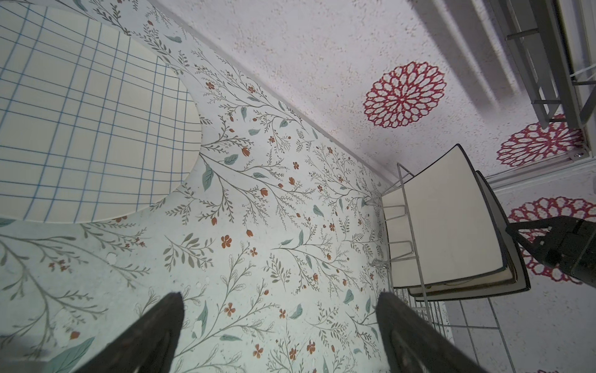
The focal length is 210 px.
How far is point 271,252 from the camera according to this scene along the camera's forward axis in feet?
1.084

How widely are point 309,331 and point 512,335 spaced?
0.621m

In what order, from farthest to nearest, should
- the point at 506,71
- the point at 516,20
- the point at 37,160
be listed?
1. the point at 506,71
2. the point at 516,20
3. the point at 37,160

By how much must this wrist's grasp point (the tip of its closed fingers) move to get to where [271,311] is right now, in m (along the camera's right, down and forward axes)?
(-0.012, 0.118, 0.203)

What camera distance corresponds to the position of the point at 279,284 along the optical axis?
319 mm

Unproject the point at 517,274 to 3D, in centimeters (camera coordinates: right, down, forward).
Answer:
(34.7, 12.1, 30.4)

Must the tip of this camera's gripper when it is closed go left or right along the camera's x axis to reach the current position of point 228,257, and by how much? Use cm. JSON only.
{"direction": "left", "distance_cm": 7.0}

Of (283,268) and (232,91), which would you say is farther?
(232,91)

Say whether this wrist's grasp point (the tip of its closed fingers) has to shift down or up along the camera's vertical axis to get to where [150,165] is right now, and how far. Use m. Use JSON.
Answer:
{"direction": "up", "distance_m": 0.075}

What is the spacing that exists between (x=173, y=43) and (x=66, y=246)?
32.4 centimetres

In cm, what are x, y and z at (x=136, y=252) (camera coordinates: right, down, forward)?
(-15.7, 6.9, 23.0)

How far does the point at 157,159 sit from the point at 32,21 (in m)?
0.202

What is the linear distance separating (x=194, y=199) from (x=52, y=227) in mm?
134

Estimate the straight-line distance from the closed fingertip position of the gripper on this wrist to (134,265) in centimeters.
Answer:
20.5

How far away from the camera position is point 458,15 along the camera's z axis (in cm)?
36.3

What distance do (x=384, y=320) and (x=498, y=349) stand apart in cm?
78.3

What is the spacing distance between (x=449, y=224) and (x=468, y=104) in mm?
312

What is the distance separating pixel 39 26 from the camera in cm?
24.8

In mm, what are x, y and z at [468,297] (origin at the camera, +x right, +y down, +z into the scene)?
(329, 182, 363)

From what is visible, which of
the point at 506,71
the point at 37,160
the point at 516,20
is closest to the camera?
the point at 37,160

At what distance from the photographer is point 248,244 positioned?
31.2cm

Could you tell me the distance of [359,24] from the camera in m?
0.390

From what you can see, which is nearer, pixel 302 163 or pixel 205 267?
pixel 205 267

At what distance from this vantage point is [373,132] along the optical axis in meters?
0.593

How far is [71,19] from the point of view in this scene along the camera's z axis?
272mm

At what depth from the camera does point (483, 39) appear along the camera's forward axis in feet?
1.270

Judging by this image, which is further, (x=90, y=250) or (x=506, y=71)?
(x=506, y=71)
